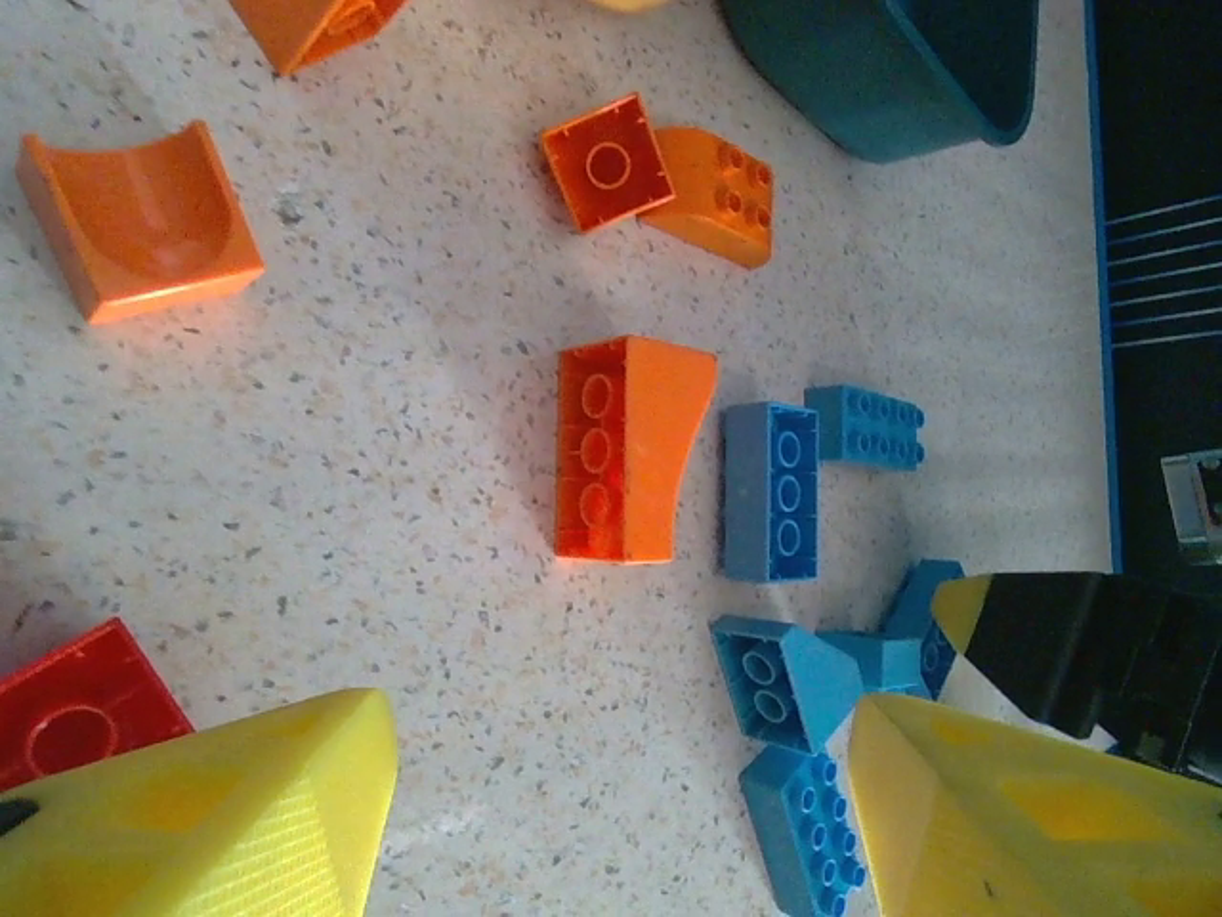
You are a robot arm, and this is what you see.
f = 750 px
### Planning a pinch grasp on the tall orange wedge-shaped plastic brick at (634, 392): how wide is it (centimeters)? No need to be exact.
4

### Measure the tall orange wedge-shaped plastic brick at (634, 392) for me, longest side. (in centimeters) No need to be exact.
6

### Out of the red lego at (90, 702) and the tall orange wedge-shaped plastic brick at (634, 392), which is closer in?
red lego

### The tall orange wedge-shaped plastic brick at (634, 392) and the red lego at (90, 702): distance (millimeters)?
140

